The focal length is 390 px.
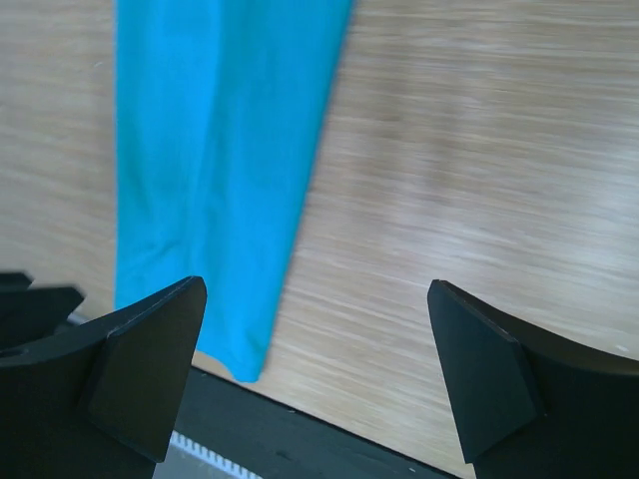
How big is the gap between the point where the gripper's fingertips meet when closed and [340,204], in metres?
0.164

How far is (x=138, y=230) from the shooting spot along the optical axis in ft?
1.315

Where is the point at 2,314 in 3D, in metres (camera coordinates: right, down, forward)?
(-0.174, 0.041, 0.211)

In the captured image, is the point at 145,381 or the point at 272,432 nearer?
the point at 145,381

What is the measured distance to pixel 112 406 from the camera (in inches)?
3.31

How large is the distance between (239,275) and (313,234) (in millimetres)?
89

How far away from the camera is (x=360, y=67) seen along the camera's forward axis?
0.891ft

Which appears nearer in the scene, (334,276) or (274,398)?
(334,276)

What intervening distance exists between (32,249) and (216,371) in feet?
0.959

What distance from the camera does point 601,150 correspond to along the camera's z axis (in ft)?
0.756

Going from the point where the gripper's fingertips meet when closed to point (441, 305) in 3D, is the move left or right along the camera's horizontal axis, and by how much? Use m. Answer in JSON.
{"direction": "right", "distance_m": 0.044}

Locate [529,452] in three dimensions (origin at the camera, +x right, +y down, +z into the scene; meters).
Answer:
(0.042, 0.043, 0.078)

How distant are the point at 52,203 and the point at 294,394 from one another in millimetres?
350

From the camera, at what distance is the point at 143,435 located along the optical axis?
0.324 ft

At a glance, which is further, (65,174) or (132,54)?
(65,174)

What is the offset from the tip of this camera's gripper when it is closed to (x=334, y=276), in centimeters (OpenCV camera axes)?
(1.4, 1.4, 17.7)

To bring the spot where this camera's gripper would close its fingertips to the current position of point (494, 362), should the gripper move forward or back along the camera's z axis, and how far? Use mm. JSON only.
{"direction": "back", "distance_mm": 58}

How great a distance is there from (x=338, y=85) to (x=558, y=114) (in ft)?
0.470

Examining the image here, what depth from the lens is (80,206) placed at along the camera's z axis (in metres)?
0.429

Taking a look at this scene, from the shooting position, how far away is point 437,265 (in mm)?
290

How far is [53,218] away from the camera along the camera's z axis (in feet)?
1.489

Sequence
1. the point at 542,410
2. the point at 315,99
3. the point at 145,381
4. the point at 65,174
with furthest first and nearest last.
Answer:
1. the point at 65,174
2. the point at 315,99
3. the point at 145,381
4. the point at 542,410

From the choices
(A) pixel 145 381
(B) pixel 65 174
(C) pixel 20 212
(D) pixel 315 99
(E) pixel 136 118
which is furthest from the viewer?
(C) pixel 20 212

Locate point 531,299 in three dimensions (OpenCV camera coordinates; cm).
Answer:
(14.6, 4.2, 27.0)

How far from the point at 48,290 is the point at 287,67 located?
0.708 ft

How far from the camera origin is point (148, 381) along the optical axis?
0.101 m

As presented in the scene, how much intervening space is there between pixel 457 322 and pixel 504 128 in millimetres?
179
